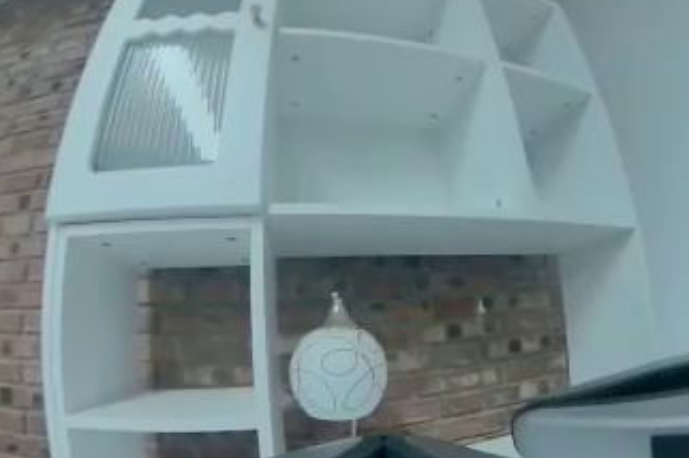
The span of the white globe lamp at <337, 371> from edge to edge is 12 cm.
